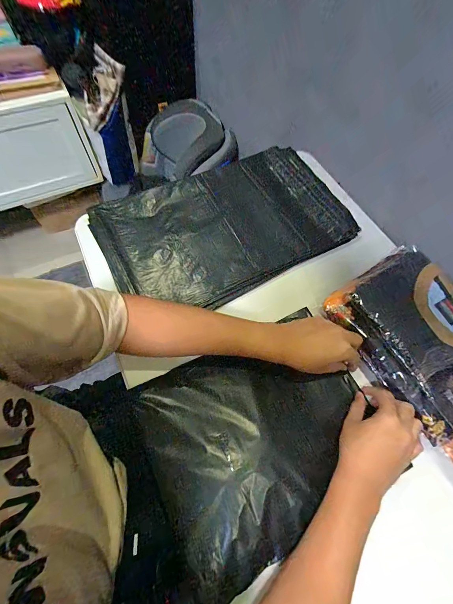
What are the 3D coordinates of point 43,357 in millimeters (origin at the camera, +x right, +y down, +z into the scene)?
(-196, 60, 294)

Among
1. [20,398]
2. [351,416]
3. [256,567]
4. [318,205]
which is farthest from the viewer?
[318,205]

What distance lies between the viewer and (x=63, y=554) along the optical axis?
26.7 centimetres

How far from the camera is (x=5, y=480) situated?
0.23m

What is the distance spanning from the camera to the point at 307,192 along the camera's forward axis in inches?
24.04

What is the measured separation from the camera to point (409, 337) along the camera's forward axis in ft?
1.37

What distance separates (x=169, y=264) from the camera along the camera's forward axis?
1.719 feet

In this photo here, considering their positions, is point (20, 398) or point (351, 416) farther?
point (351, 416)

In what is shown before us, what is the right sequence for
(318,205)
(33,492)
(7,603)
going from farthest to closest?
1. (318,205)
2. (33,492)
3. (7,603)

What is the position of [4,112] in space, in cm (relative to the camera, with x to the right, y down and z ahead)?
(-75.9, -64.7, 93.9)

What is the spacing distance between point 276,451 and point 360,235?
457mm

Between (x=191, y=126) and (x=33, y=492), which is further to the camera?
(x=191, y=126)

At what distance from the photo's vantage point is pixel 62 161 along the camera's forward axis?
3.642ft

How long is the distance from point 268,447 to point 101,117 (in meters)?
1.19

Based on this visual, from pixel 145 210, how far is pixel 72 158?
32.21 inches

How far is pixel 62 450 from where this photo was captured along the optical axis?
32.0 cm

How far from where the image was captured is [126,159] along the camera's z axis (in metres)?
1.24

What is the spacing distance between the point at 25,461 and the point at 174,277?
0.33 meters

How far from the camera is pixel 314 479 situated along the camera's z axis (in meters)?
0.35

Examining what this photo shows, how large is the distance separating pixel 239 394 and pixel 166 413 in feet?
0.36

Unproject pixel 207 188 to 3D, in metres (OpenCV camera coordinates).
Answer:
(-0.043, -0.252, 0.612)

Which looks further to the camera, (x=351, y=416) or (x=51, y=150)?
(x=51, y=150)

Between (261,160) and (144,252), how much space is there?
0.38 meters
